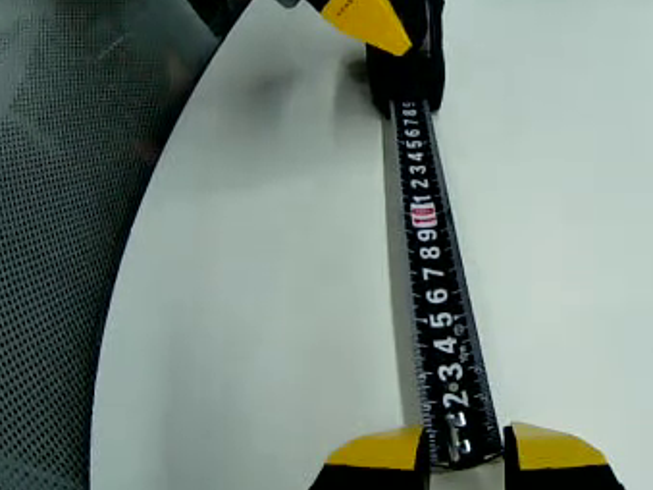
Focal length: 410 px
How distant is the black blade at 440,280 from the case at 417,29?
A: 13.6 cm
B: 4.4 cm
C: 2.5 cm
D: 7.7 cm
A
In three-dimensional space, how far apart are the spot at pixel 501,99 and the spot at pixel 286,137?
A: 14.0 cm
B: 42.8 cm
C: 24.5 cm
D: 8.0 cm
A
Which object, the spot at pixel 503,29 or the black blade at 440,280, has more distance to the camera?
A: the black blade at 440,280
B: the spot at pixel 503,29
B
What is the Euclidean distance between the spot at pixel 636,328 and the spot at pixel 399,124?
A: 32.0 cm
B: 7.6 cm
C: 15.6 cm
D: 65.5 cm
C
